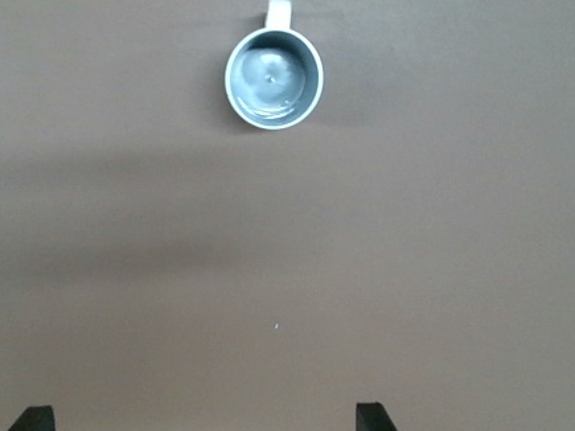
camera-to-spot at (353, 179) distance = 553 millimeters.
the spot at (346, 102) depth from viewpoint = 532 millimeters.
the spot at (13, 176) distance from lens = 527 millimeters.
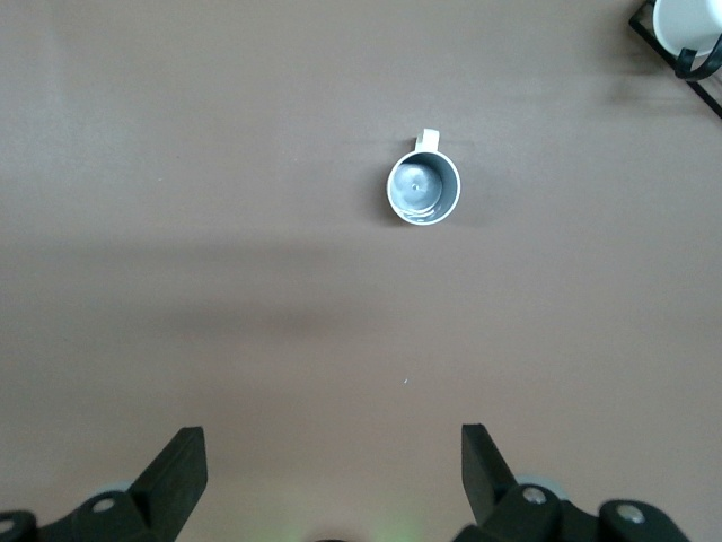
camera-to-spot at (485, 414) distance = 642 millimeters.
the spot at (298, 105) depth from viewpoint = 561 millimeters.
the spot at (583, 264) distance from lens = 595 millimeters.
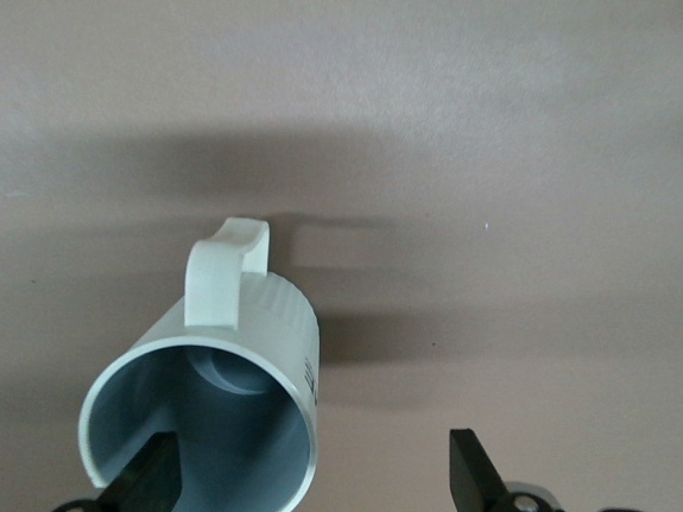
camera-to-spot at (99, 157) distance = 219 millimeters.
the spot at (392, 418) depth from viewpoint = 256 millimeters.
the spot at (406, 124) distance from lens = 216 millimeters.
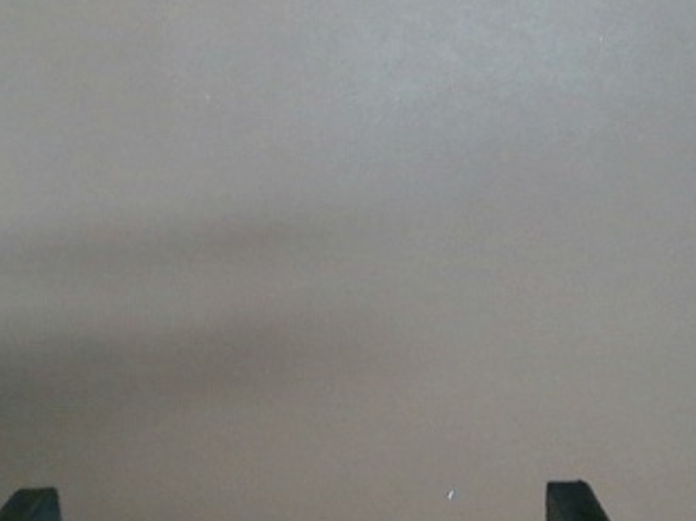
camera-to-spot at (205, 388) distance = 617 millimeters.
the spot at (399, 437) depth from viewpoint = 624 millimeters.
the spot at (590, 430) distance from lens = 622 millimeters.
